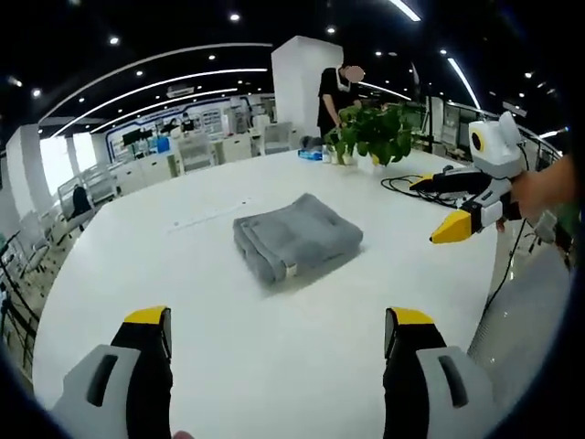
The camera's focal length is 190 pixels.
distance from camera to the white bench near [228, 347], in centimetres? About 19.2 centimetres.
Which one is more in the foreground, the grey towel near [295, 237] or the spot at [390, 172]? The grey towel near [295, 237].
How far do you reckon the grey towel near [295, 237] is from the leafy potted plant near [375, 130], in centimetres? About 54.3 centimetres.
Say whether the leafy potted plant near [375, 130] is located less than 100 centimetres from the camera that shot this. Yes or no? Yes.
